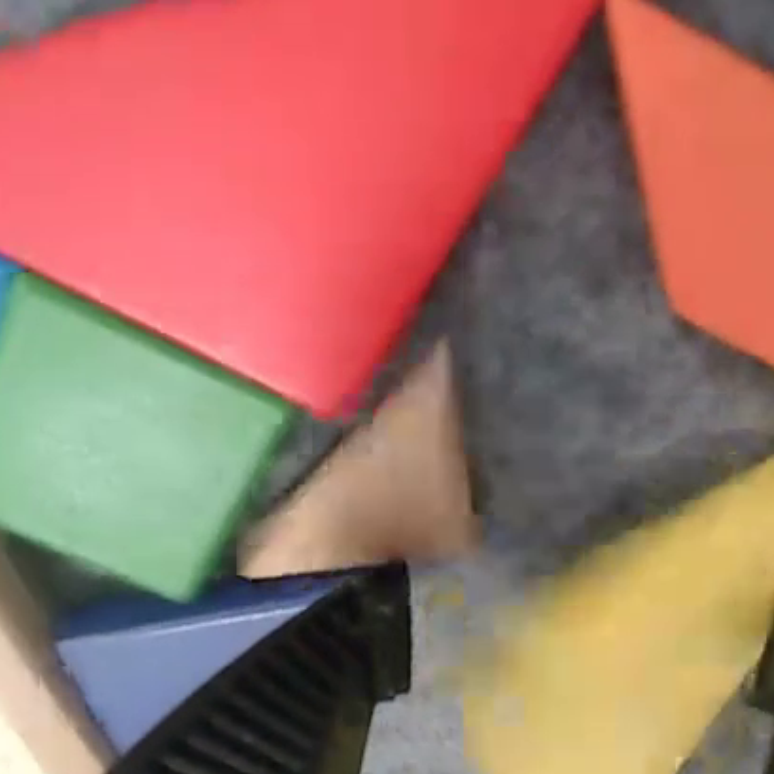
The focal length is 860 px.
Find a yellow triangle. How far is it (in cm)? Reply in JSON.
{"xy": [634, 653], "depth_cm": 11.9}
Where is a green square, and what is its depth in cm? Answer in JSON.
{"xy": [114, 436], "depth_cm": 11.0}
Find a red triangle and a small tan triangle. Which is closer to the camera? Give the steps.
Red triangle: pixel (258, 171), depth ≈ 9.8 cm
Small tan triangle: pixel (390, 483), depth ≈ 11.9 cm
Comparison: 9.8 < 11.9
Closer: red triangle
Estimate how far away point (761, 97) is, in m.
0.09
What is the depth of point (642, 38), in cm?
8.6
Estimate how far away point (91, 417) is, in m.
0.11
